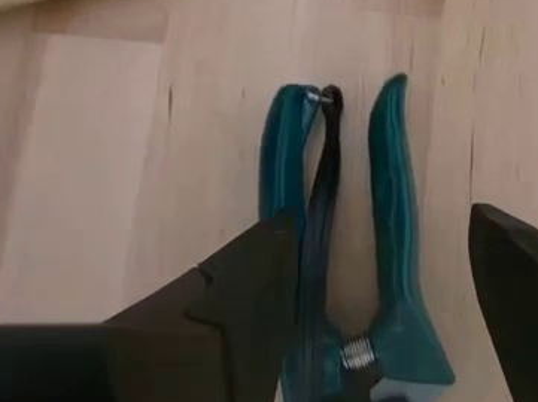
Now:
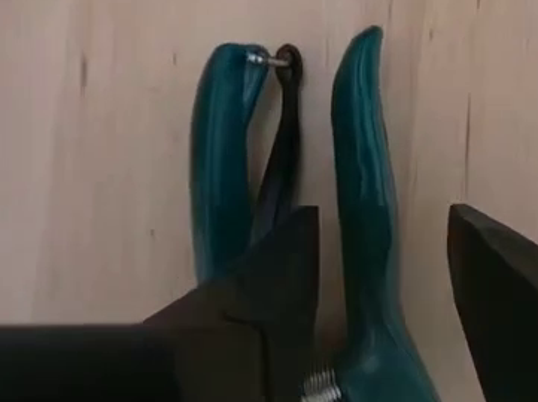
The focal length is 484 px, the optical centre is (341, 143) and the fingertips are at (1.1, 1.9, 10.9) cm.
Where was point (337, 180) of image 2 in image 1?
[372, 188]
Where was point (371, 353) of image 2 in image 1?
[398, 324]
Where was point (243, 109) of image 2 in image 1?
[302, 133]
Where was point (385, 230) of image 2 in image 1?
[409, 226]
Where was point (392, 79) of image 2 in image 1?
[413, 114]
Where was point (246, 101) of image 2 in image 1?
[304, 128]
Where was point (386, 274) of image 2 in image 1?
[406, 260]
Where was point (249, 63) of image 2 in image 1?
[307, 99]
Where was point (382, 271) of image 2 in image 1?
[403, 258]
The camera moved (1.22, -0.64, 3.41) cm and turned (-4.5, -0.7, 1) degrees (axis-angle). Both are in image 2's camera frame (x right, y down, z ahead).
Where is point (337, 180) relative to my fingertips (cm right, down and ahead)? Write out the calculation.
Same point in image 1: (372, 188)
Lens distortion: small
Corrected for the turn = (372, 188) rotated by (4.5, 0.7, -1) degrees = (378, 149)
Parallax in x = 378 − 337 = 41 px
Pixels from centre = 378 − 341 = 37 px
Depth = (focal length × move right − pixels from centre × move ahead) / parallax = (484 × 1.22 − 37 × 3.41) / 41 = (590.48 − 126.17) / 41 = 464.31 / 41 = 11.3 cm
Right of the camera = (x − centre x) × depth / focal length = (337 − 341) × 11.3 / 484 = -0.1 cm
Down from the camera = (y − centre y) × depth / focal length = (180 − 143) × 11.3 / 484 = 0.9 cm
From the fingertips = (right, down, depth) − fingertips = (-0.1, 0.9, 11.3) − (1.1, 1.9, 10.9) = (-1.2, -1.0, 0.4) cm
Would closing now pinch that exact spot? maybe
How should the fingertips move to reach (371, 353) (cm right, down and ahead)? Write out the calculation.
Same point in image 1: (398, 324)
Lens distortion: small
Corrected for the turn = (398, 324) rotated by (4.5, 0.7, -1) degrees = (405, 281)
Parallax in y = 281 − 353 = -72 px
Pixels from centre = 281 − 143 = 138 px
Depth = (focal length × move down − pixels from centre × move ahead) / parallax = (484 × (-0.64) − 138 × 3.41) / (-72) = (-309.76 − 470.58) / (-72) = -780.34 / (-72) = 10.8 cm
Right of the camera = (x − centre x) × depth / focal length = (371 − 341) × 10.8 / 484 = 0.7 cm
Down from the camera = (y − centre y) × depth / focal length = (353 − 143) × 10.8 / 484 = 4.7 cm
From the fingertips = (right, down, depth) − fingertips = (0.7, 4.7, 10.8) − (1.1, 1.9, 10.9) = (-0.4, 2.8, -0.1) cm
Would closing now pinch that exact spot? no
